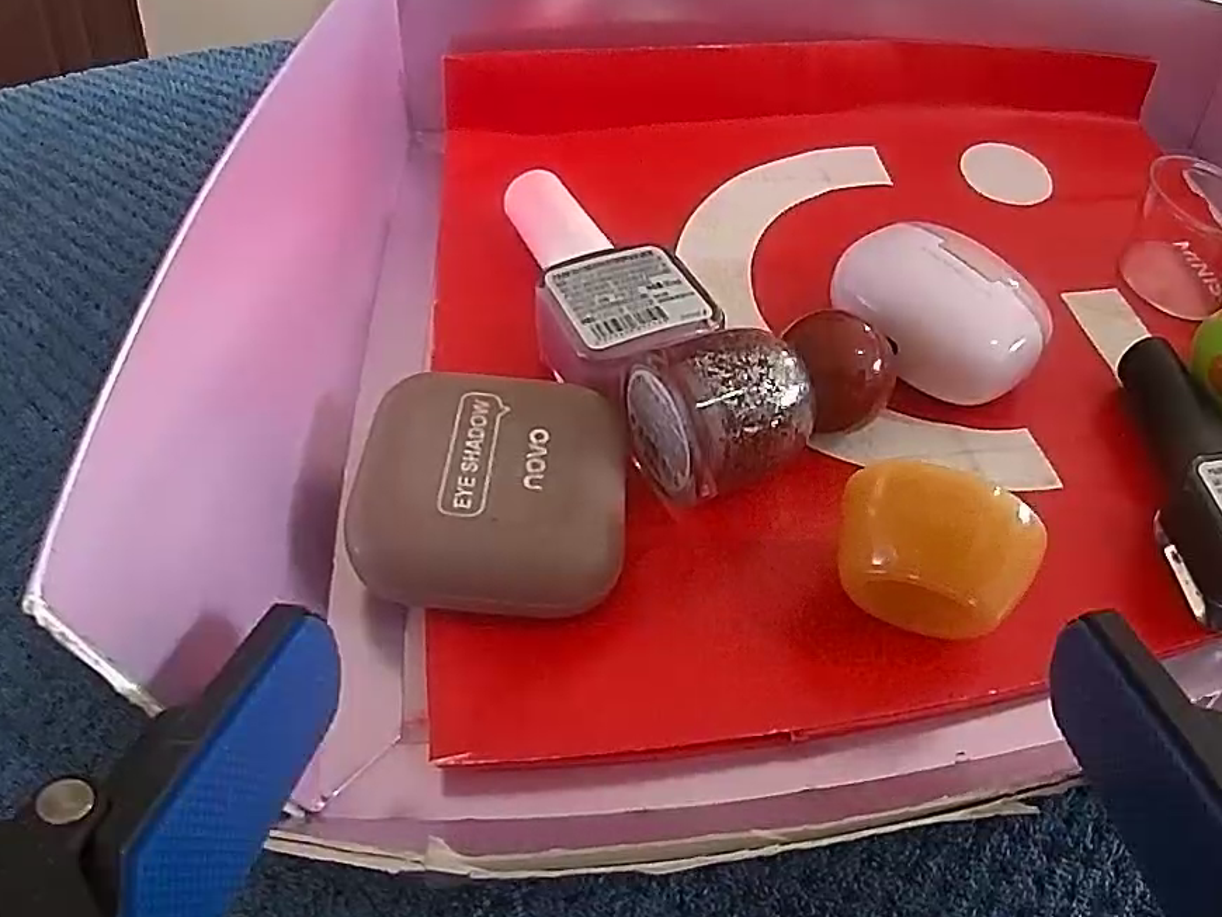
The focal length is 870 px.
Please tell me the depth of the pink cardboard box as seen from the camera.
13.1cm
Please tell me the depth of the brown eye-shadow case at 488,514 as seen from the camera.
14.2cm
Please tell me the depth of the orange half shell as seen from the camera.
13.4cm
Please tell me the depth of the glitter bottle at 726,409 as seen from the camera.
16.0cm
Please tell me the depth of the pink nail polish bottle at 607,297 as seen from the camera.
18.6cm
Please tell me the depth of the white earbud case at 944,311 as seen from the camera.
18.7cm
Depth of the red ball from the viewer?
17.6cm
